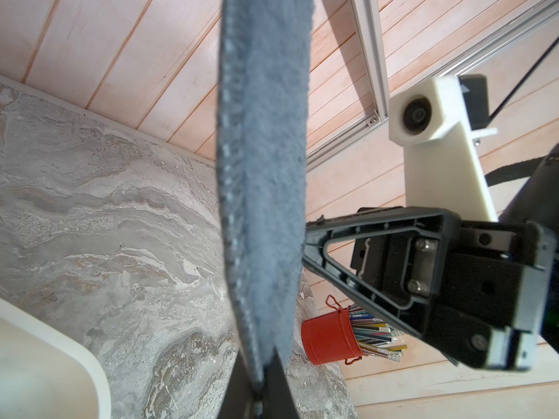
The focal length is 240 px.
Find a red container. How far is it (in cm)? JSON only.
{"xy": [328, 339], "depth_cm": 48.2}
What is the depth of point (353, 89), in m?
0.536
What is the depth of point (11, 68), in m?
0.266
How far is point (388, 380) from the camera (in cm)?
60.7
